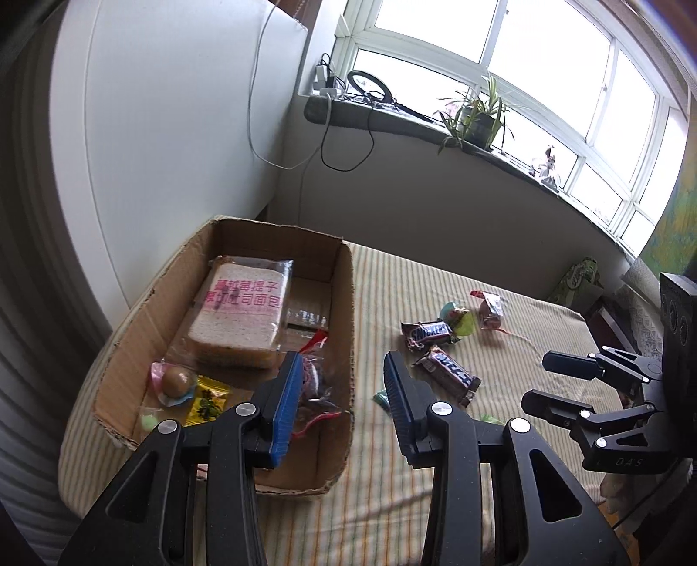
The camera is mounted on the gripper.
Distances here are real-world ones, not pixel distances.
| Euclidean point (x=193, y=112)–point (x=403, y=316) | 0.38m |
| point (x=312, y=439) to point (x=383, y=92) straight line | 1.37m |
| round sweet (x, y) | (x=176, y=381) |
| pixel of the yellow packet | (x=207, y=401) |
